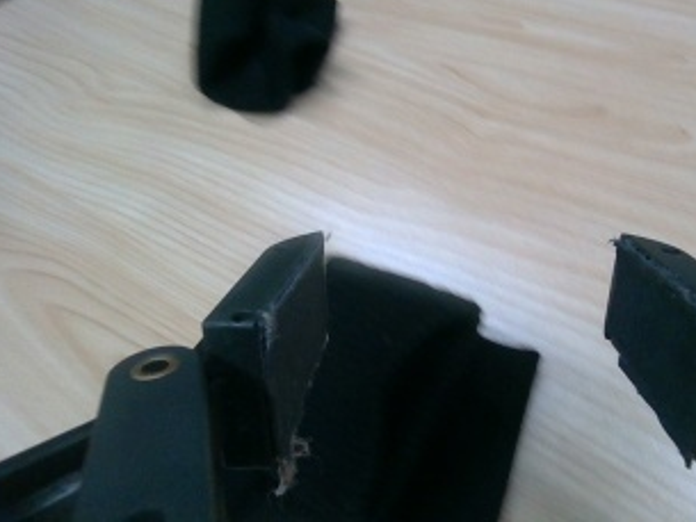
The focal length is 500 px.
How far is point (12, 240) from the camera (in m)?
0.241
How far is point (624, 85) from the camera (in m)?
0.271
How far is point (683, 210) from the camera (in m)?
0.215
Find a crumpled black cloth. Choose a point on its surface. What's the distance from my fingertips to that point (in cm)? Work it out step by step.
Where the fingertips would meet: at (458, 277), depth ≈ 11.2 cm
Crumpled black cloth: at (265, 42), depth ≈ 27.4 cm
Forward = object depth − fingertip depth = 27.4 − 11.2 = 16.2 cm
Right of the fingertips ≈ -9.4 cm
Down from the fingertips ≈ -12.1 cm
Distance = √(forward² + right² + down²) = √(16.2² + (-9.4)² + (-12.1)²) = 22.3 cm
